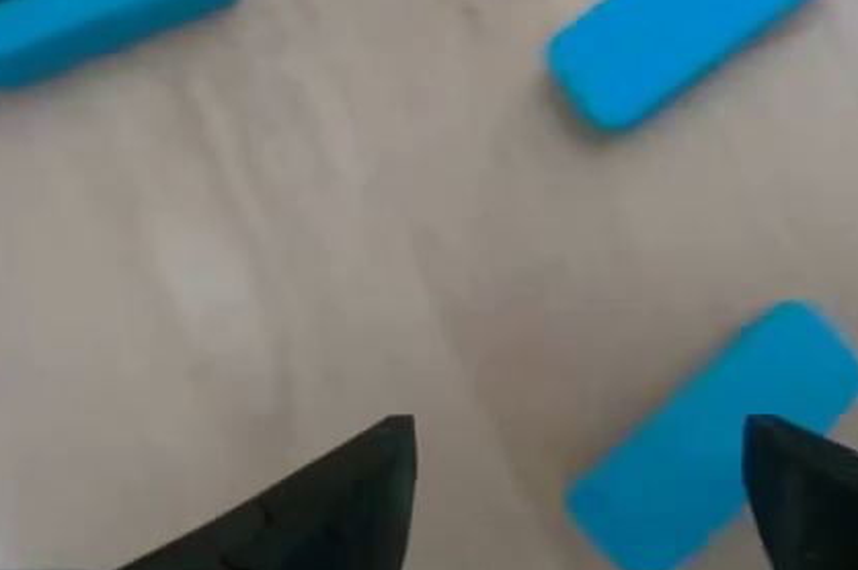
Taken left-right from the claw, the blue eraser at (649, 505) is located 1.4 cm to the right.
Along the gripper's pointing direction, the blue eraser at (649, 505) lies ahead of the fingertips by 0.8 cm.
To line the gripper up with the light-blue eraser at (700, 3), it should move 2.4 cm to the right and 6.9 cm up.
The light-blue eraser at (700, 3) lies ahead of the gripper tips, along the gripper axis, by 4.2 cm.
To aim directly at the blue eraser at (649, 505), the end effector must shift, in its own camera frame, down.
